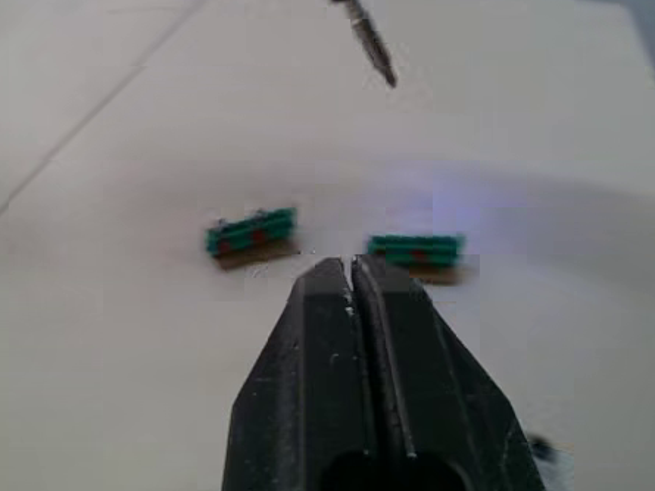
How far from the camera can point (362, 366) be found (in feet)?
0.222

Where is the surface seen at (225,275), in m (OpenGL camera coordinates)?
(-0.048, -0.014, -0.272)

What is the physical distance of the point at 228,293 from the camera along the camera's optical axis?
0.870ft

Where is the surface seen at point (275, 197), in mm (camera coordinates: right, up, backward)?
(-28, 26, -312)

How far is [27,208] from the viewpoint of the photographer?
0.289m

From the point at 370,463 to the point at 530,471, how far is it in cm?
1.7

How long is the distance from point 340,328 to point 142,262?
0.723 ft

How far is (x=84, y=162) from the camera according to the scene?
31.9cm

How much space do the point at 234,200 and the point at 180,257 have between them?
0.048 metres

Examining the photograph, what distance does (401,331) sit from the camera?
70 millimetres

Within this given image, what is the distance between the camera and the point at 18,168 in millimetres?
311

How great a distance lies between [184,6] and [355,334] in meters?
0.470

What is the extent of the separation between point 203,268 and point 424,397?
8.76 inches

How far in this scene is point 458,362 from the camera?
2.74 inches

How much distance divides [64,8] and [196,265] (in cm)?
31.3

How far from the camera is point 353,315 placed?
7.5cm

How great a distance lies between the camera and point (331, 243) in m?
0.293

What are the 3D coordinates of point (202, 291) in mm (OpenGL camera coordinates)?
(-58, -21, -264)
